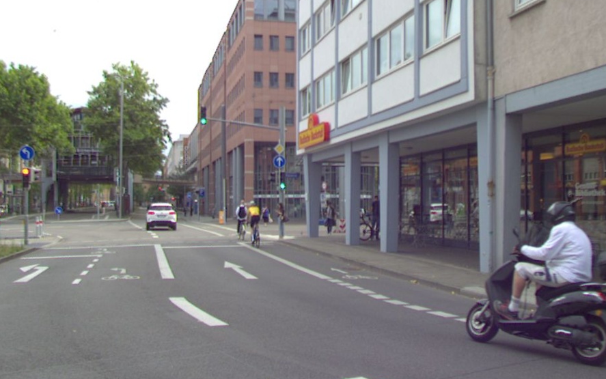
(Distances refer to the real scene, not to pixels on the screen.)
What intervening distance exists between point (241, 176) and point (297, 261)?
4346 cm

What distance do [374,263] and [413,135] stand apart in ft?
12.3

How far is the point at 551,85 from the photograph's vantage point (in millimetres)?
12767

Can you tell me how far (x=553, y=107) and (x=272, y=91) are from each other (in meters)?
46.9

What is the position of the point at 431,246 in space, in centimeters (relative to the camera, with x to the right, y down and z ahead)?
(450, 192, 2396)

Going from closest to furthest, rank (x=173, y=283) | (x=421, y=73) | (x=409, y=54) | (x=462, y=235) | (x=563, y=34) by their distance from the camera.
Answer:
(x=563, y=34) → (x=173, y=283) → (x=421, y=73) → (x=409, y=54) → (x=462, y=235)

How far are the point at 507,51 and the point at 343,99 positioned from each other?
1101 cm

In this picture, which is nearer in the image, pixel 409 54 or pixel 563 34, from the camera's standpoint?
pixel 563 34

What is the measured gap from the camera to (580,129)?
16644mm

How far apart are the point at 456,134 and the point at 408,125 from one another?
1.41 m

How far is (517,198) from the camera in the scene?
14.4 m

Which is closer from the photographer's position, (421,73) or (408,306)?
(408,306)

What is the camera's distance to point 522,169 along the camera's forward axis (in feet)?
47.6

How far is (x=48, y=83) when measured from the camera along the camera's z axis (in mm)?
73059

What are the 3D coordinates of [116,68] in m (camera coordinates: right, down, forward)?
(-21.76, -13.68, 79.21)

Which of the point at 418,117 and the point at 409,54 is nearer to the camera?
the point at 418,117

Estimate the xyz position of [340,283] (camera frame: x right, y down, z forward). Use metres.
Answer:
(0.79, 1.94, 14.44)

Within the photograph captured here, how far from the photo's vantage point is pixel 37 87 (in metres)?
67.7

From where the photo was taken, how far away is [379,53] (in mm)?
21562

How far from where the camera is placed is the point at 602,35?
1136 centimetres

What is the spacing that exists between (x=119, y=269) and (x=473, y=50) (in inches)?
395

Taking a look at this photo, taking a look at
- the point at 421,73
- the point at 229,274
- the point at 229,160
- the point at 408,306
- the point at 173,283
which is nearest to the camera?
the point at 408,306

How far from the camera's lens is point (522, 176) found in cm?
1449
